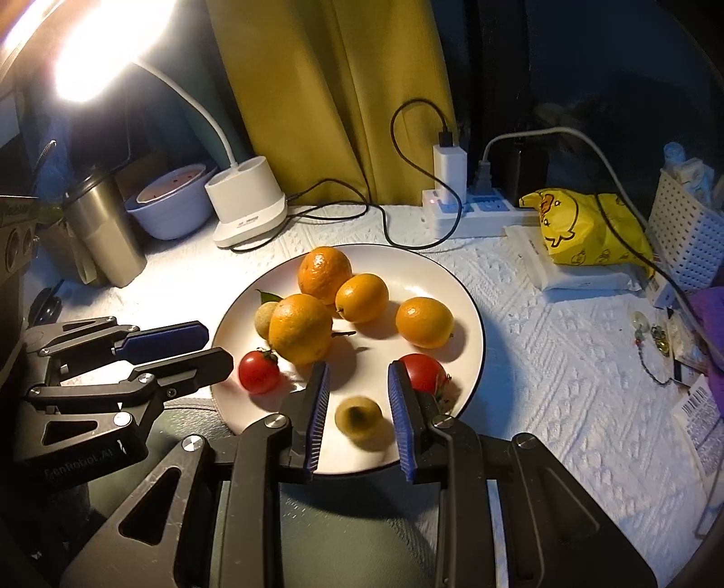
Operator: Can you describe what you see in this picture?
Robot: Black gripper jaws reach over a plate of oranges, tomatoes and other small fruit on a white cloth, with a lit lamp, a yellow curtain and charging cables behind it.
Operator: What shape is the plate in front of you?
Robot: Round
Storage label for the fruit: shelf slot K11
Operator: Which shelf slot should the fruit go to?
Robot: Slot K11
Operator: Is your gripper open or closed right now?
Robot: Open
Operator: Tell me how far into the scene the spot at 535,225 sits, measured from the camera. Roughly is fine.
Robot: Around 24 cm.
